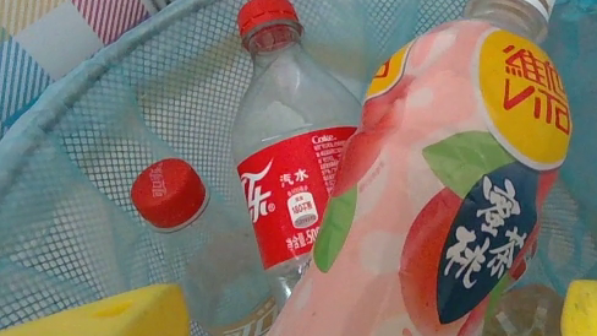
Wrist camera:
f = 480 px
The side of the gripper that the bin at (92, 139) is on is the left.
To be level with the bin at (92, 139), the gripper must still advance 4.6 inches.
